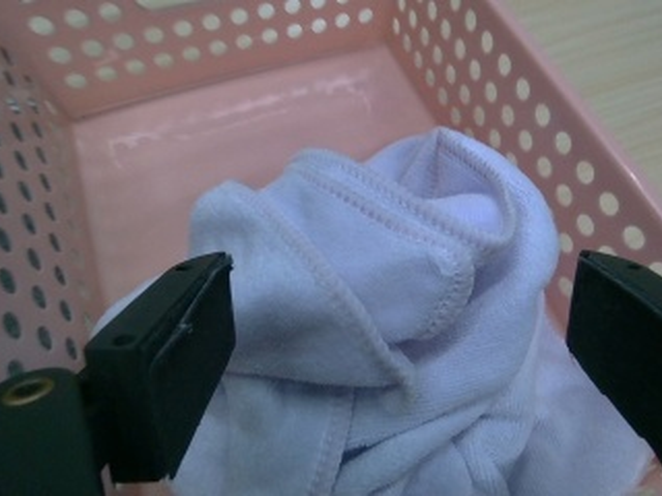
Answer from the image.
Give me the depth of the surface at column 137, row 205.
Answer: 23.6 centimeters.
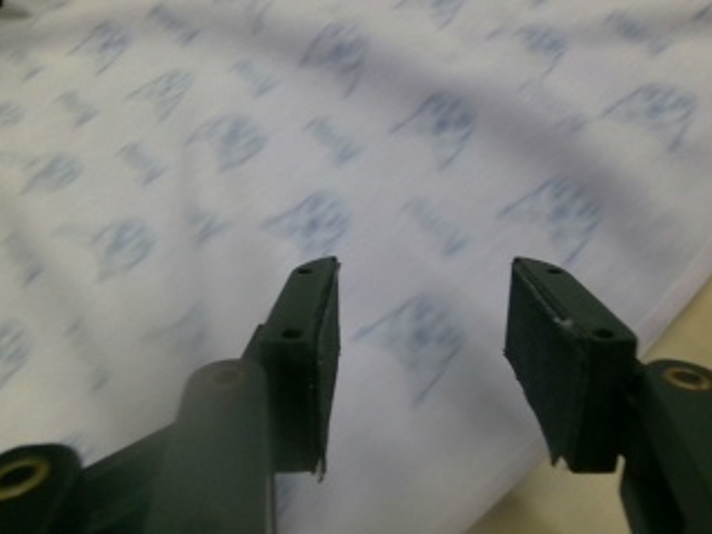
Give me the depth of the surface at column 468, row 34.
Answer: 19.0 centimeters.
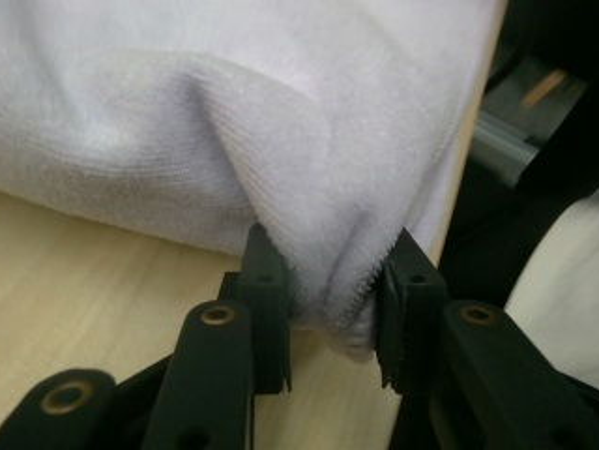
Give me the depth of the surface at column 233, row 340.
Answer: 6.3 centimeters.
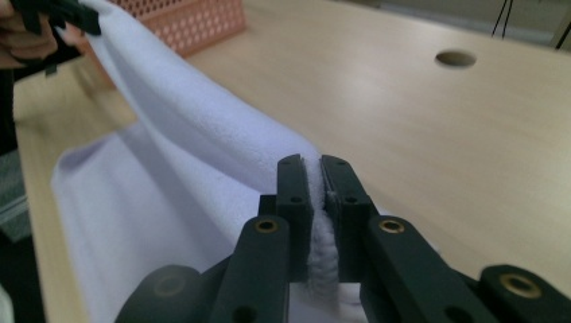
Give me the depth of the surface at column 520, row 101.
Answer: 32.5 centimeters.
